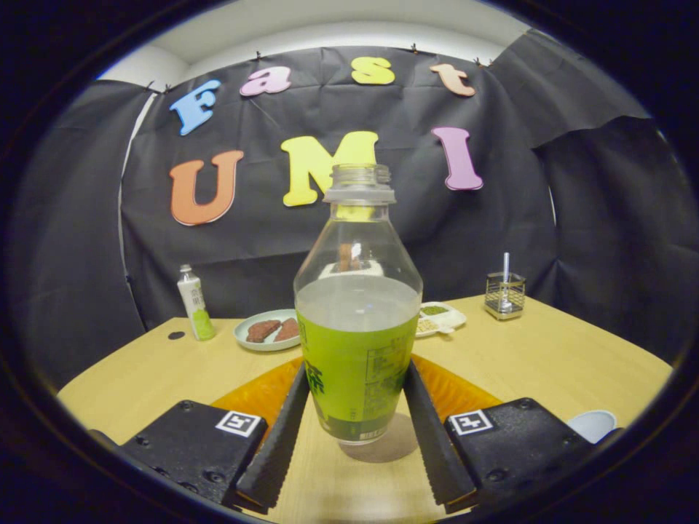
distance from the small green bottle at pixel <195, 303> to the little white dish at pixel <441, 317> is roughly 22 inches
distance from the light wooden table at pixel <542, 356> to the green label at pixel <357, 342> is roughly 15 inches
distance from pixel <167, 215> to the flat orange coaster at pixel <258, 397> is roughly 34 inches
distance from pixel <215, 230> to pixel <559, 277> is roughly 53 inches
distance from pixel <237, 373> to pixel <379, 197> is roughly 16 inches
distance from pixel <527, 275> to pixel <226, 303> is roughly 43 inches
